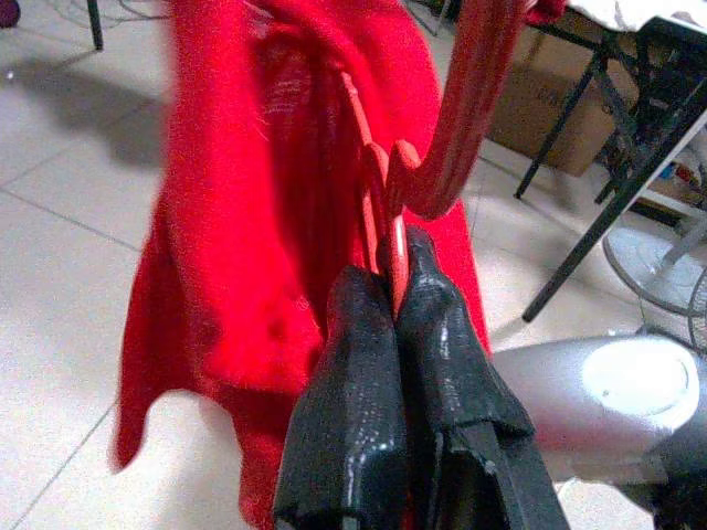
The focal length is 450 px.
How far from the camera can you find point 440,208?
6.3 centimetres

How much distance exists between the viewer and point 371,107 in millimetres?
171

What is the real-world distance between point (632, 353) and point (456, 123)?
272mm

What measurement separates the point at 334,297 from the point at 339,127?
9.9 cm

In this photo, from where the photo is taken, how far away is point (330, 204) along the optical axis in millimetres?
161

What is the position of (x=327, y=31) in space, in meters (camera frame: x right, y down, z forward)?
(-0.010, -0.086, 0.164)

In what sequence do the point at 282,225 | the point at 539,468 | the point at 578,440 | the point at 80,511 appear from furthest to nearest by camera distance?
the point at 80,511 → the point at 578,440 → the point at 282,225 → the point at 539,468

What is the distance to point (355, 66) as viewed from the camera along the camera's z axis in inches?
6.55

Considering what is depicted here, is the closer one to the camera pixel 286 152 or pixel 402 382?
pixel 402 382

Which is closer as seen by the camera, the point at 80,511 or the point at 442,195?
the point at 442,195

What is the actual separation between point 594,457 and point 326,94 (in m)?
0.252

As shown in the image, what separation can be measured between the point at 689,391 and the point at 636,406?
0.089 feet

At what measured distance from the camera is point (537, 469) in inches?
2.36

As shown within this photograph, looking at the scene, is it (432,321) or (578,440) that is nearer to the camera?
(432,321)

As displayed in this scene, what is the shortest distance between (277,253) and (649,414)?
0.227 m

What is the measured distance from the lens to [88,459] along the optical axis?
0.717 metres

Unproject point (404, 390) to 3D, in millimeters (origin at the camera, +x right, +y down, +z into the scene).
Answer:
(7, 19, 67)

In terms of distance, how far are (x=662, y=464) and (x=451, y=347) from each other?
252 mm

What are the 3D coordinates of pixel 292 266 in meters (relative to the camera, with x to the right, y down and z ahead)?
(-0.022, 0.000, 0.155)

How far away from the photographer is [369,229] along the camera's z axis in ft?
0.376

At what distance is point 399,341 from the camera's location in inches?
2.86

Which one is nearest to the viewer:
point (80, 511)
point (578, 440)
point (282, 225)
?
point (282, 225)

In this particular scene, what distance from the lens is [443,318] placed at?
0.070 meters
